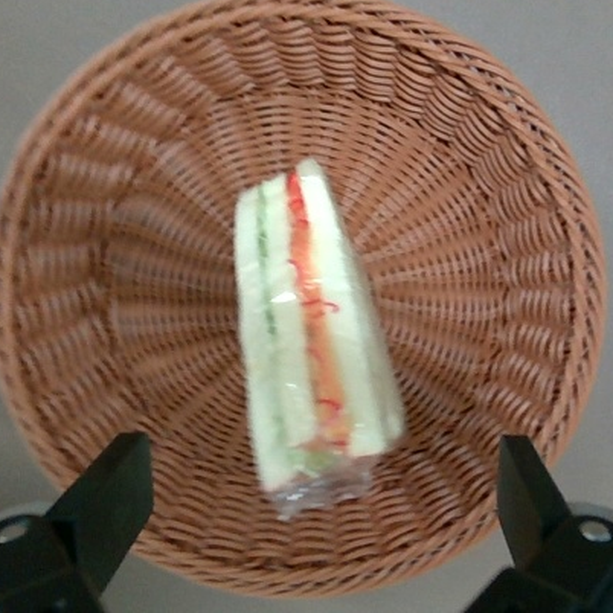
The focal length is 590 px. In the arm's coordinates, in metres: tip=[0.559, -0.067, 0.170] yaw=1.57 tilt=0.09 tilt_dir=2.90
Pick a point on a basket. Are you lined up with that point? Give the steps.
Basket: at (110, 188)
Where the gripper would land: (336, 384)
Gap right in the image: about -0.119 m
Gap up in the image: about 0.078 m
Image right, in the arm's axes = (cos(yaw), sin(yaw)) = (cos(1.57), sin(1.57)) = (0.001, 1.000)
Image up, in the arm's axes = (-sin(yaw), cos(yaw)) = (-1.000, 0.001)
Move = gap right * image right + gap up * image up = -0.119 * (0.001, 1.000) + 0.078 * (-1.000, 0.001) = (-0.078, -0.119) m
Target = tip + move = (0.559, -0.067) + (-0.078, -0.119) = (0.481, -0.186) m
Length of the move = sqrt((-0.078)^2 + (-0.119)^2) = 0.142 m
Lined up (within 0.02 m)? 0.142 >= 0.02, so no
